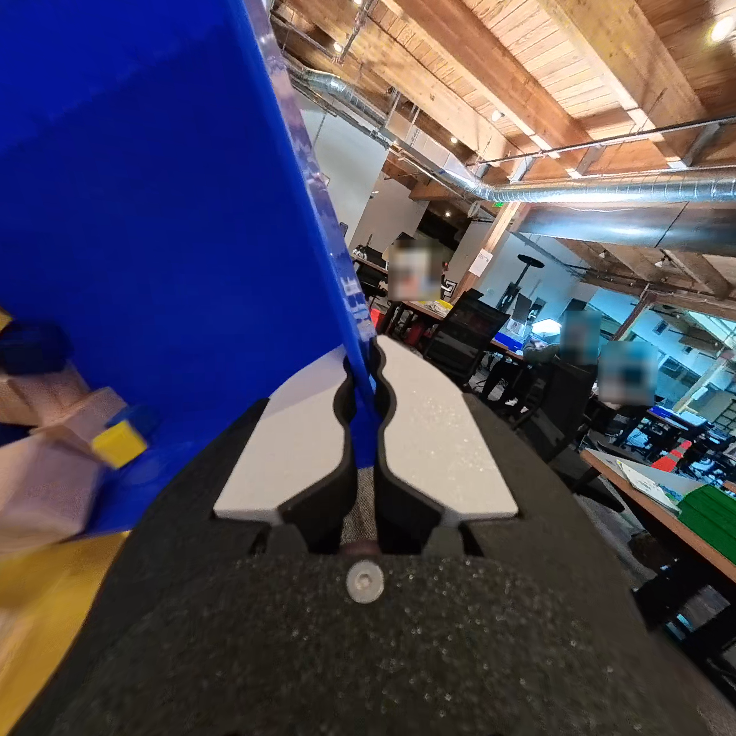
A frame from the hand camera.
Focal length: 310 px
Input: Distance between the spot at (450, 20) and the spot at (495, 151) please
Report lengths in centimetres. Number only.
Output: 219.0
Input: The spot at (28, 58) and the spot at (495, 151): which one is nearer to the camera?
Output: spot at (28, 58)
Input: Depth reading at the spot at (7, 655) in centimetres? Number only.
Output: 17.2
